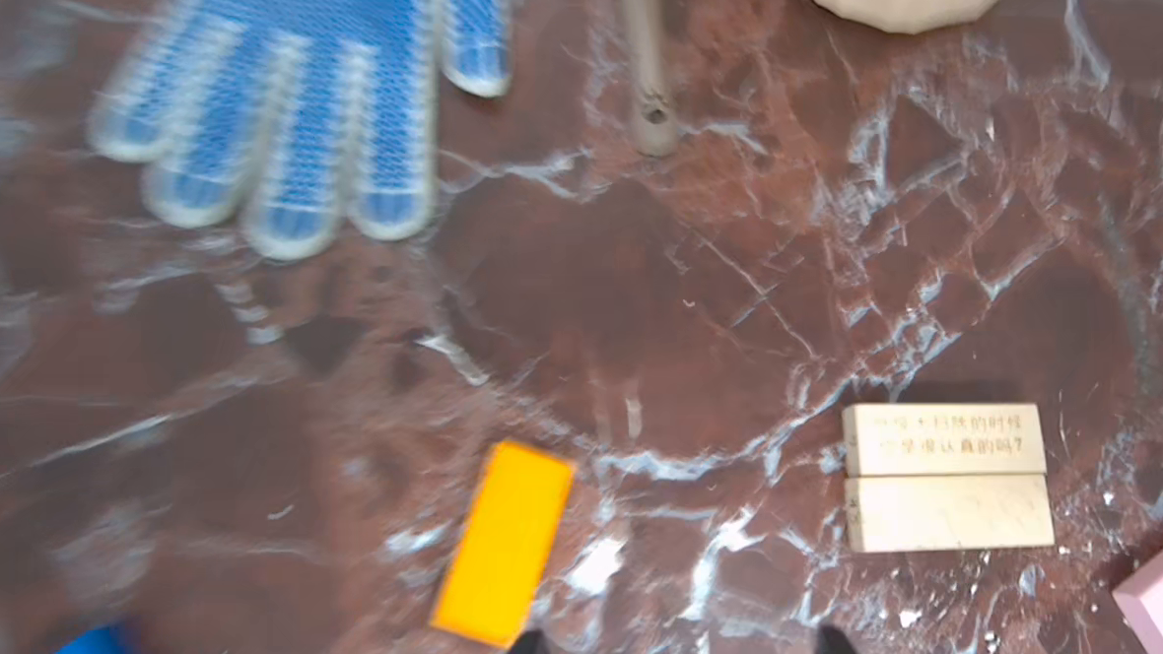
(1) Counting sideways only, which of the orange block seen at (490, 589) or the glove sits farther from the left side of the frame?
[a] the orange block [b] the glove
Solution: a
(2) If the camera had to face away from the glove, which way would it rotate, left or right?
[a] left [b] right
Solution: b
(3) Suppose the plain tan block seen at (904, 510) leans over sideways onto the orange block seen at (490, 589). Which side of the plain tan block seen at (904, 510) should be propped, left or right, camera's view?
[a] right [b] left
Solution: b
